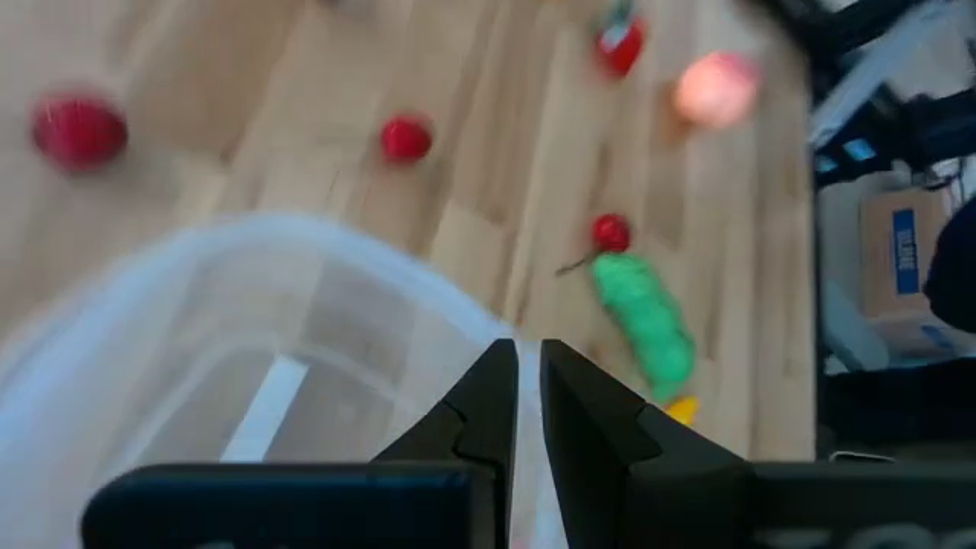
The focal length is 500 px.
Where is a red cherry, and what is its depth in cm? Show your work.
Pixel: (404, 138)
Edges: (380, 138), (430, 138)
Apparent size = 430 - 380 = 50 px
True size: about 2.1 cm
Depth = focal length * true size / apparent size = 500 * 2.1 / 50 = 21.0 cm
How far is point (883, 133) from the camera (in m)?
0.598
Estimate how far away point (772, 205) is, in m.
0.412
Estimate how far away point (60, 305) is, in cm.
14.3
